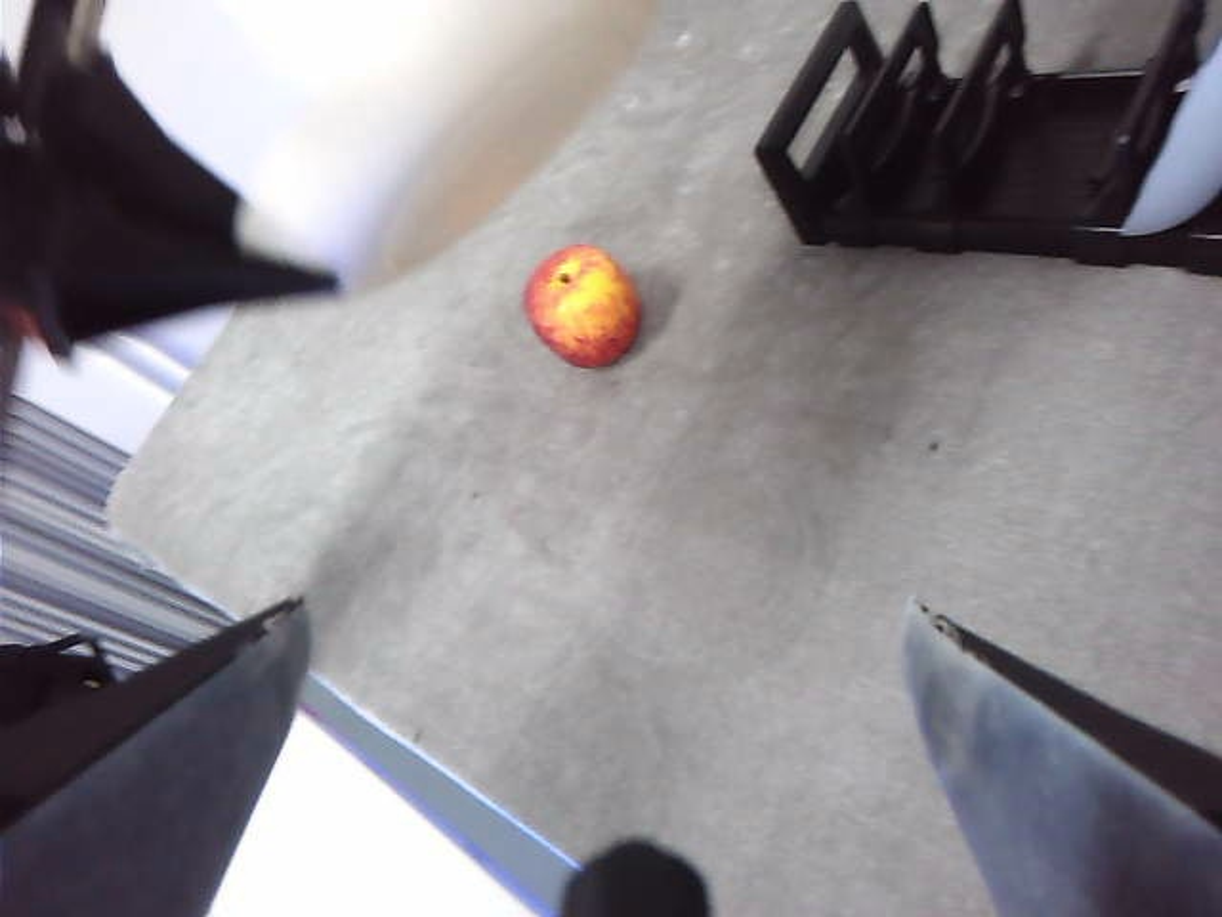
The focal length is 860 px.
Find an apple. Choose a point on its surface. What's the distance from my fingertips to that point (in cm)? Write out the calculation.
Where the fingertips would meet: pixel (625, 622), depth ≈ 13.4 cm
Apple: pixel (583, 304), depth ≈ 52.7 cm
Ahead = object depth - fingertip depth = 52.7 - 13.4 = 39.3 cm
Right of the fingertips ≈ -2.6 cm
Down from the fingertips ≈ -11.9 cm
Distance = √(ahead² + right² + down²) = √(39.3² + (-2.6)² + (-11.9)²) = 41.1 cm
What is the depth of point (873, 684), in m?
0.382
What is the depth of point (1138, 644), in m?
0.337
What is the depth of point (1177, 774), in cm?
8.6
